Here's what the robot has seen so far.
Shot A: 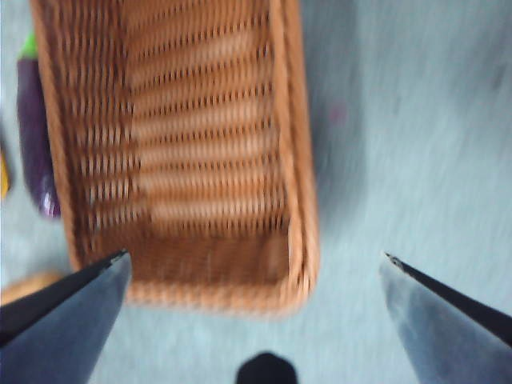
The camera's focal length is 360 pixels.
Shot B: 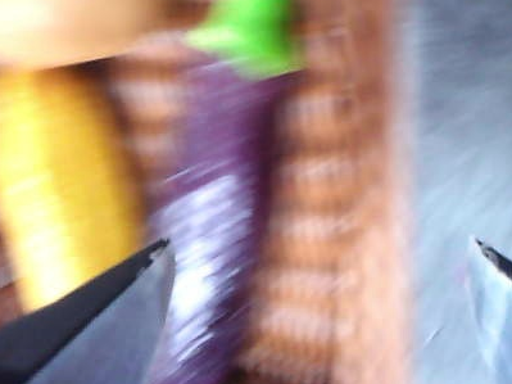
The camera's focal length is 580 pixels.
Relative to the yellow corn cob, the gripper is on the right.
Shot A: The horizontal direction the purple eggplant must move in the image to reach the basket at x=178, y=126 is right.
